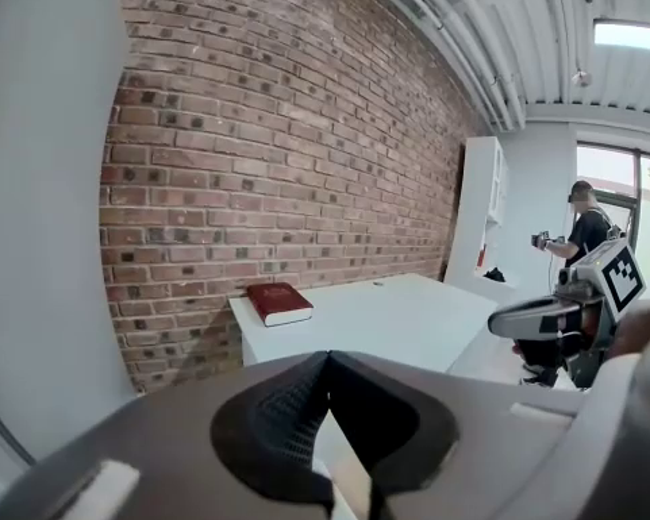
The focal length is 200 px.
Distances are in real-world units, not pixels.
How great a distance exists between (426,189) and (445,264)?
878 millimetres

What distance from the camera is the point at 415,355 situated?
50.9 centimetres

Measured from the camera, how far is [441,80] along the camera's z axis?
1133 millimetres

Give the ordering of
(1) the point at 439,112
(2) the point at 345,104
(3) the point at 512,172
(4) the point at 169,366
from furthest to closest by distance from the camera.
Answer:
(3) the point at 512,172, (1) the point at 439,112, (2) the point at 345,104, (4) the point at 169,366

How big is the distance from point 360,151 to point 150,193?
2.755 feet

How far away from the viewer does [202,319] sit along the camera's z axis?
658mm

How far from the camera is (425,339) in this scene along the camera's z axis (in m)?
0.593

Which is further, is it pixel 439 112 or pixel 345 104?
pixel 439 112

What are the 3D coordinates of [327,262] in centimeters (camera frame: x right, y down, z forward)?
(1.2, 1.2, 92.8)

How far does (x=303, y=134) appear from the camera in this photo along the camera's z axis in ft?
2.274

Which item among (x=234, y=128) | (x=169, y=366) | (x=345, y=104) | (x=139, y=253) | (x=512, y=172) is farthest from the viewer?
(x=512, y=172)

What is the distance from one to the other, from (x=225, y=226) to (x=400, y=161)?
0.982m

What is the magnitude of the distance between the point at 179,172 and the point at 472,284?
200.8 cm

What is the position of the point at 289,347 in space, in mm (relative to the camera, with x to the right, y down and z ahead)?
(-90, 225, 496)

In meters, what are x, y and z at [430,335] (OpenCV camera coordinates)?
(0.352, 0.257, 0.618)

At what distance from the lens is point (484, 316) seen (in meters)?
0.787

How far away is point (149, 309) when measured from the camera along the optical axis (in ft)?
1.782

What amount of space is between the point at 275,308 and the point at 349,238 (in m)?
0.521

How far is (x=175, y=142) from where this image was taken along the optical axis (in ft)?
1.542

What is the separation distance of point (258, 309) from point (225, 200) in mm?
365

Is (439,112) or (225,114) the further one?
(439,112)

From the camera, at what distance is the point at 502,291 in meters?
1.298

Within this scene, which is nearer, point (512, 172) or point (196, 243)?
point (196, 243)
